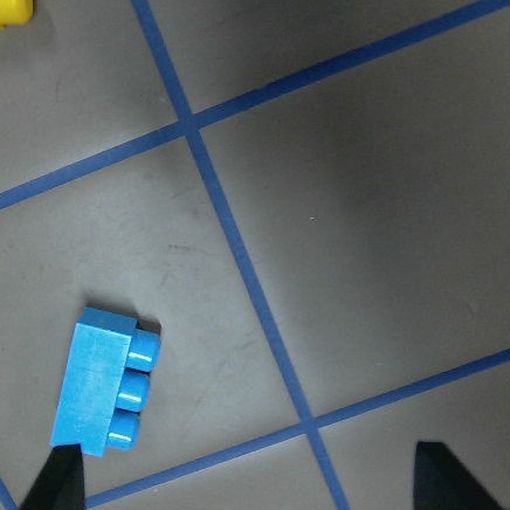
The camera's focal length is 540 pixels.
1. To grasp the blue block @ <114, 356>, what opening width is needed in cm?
5.6 cm
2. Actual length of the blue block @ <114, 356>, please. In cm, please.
9.9 cm
